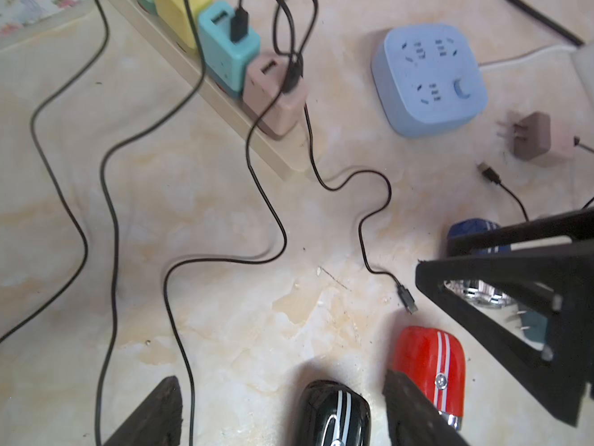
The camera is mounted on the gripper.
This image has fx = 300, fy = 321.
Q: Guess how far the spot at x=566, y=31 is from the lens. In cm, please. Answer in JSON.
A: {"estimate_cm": 38.9}
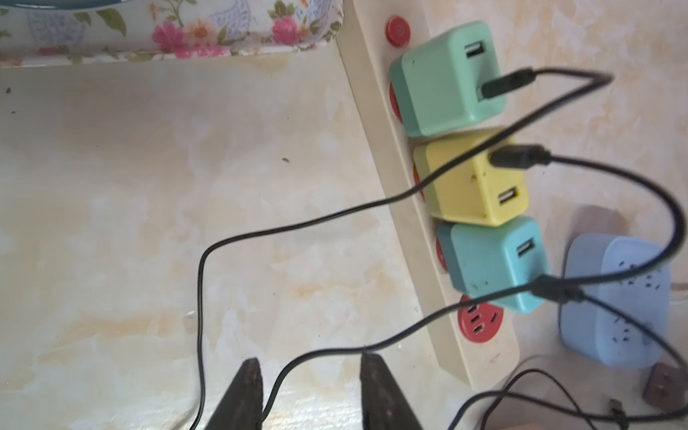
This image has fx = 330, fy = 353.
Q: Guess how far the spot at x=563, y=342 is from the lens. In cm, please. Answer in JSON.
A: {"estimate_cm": 31.6}
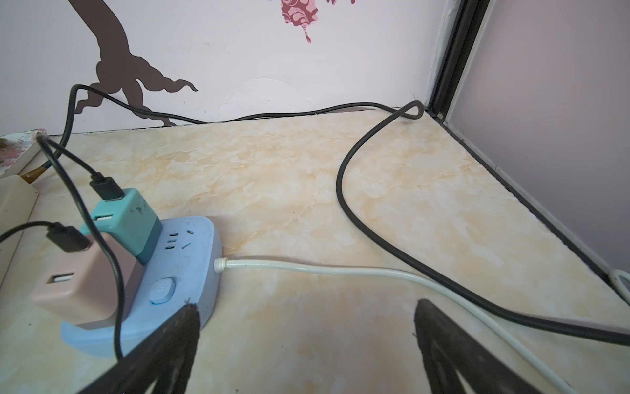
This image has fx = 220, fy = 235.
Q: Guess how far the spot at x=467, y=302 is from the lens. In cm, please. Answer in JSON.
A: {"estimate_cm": 17.5}
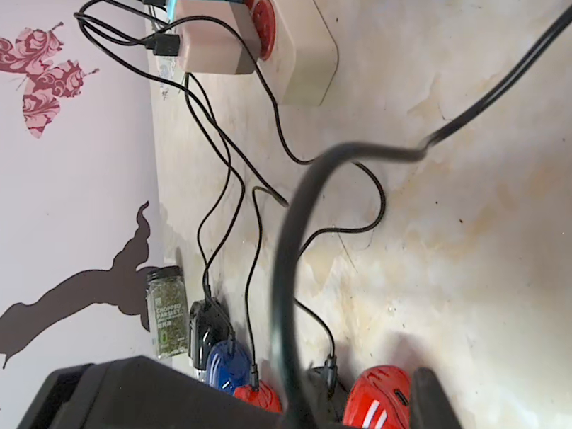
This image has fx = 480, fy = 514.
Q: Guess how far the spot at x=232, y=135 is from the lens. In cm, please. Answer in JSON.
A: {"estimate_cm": 47.1}
